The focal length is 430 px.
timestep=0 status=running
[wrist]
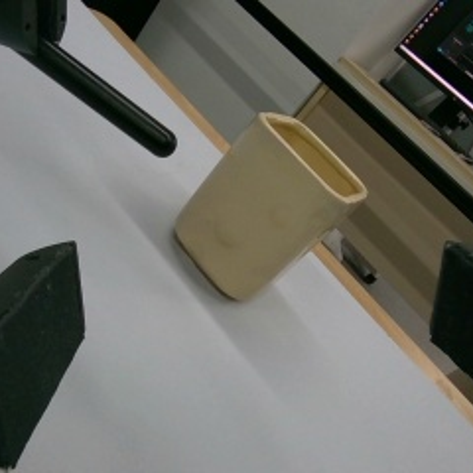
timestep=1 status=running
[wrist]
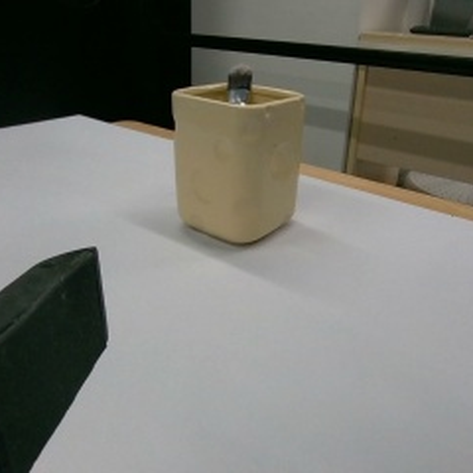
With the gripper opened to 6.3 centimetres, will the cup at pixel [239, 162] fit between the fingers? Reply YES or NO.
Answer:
NO
